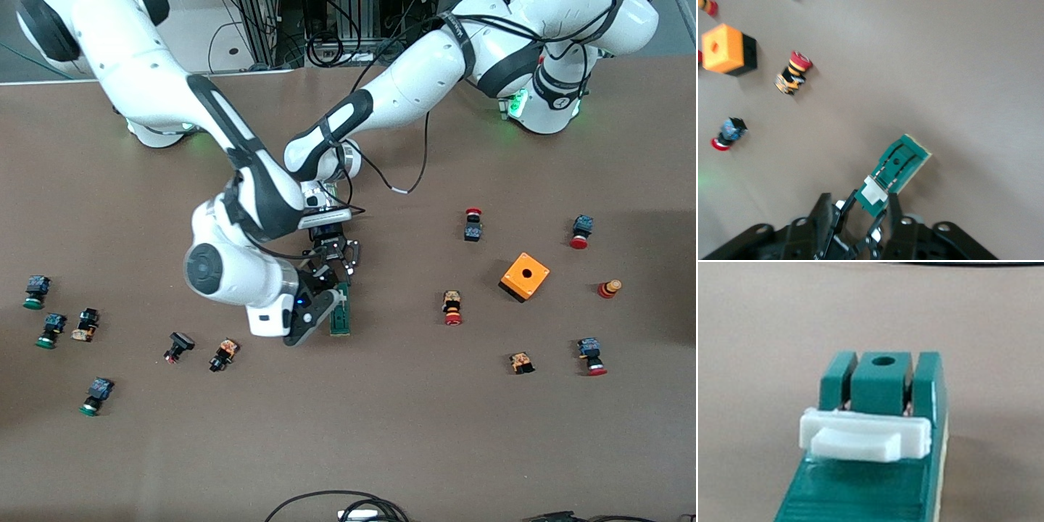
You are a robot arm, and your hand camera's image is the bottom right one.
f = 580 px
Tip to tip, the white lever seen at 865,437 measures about 4 cm.
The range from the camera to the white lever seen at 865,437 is 17 cm.
